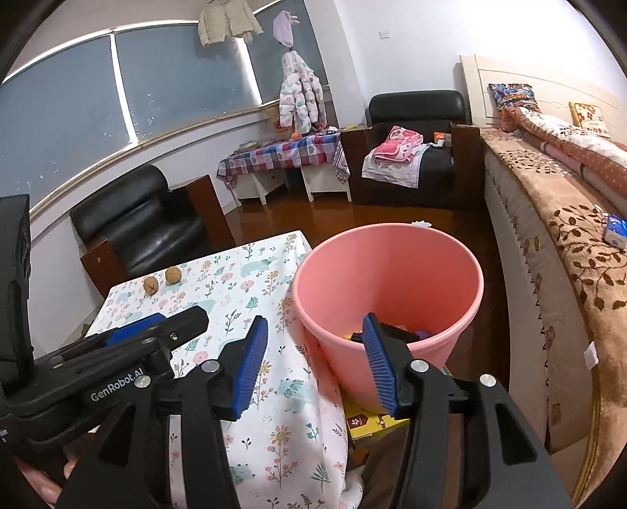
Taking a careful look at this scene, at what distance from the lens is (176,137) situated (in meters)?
1.629

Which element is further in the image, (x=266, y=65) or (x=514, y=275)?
(x=266, y=65)

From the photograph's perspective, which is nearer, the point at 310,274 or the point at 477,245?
the point at 310,274

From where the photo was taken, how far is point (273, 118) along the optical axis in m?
1.862

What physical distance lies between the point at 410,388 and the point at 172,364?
0.309 m

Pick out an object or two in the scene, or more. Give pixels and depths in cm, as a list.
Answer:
- pink bucket [392, 250]: 35.8 cm

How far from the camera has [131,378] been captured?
0.065 meters

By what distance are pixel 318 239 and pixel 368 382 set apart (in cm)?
124.4

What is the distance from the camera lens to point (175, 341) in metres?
0.113

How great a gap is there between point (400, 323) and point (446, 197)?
1.214 m

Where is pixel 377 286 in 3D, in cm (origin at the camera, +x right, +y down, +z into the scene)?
(10.5, 4.7, 39.4)

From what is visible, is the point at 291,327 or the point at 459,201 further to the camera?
the point at 459,201

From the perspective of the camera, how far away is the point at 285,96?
1618 millimetres

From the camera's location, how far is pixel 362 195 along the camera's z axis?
163.9 centimetres

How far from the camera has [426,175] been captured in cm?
128.8

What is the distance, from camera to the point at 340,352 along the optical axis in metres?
0.203

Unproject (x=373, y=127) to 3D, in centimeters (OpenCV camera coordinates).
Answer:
(39.8, -89.5, 144.3)

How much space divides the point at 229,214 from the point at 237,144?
2.543 ft
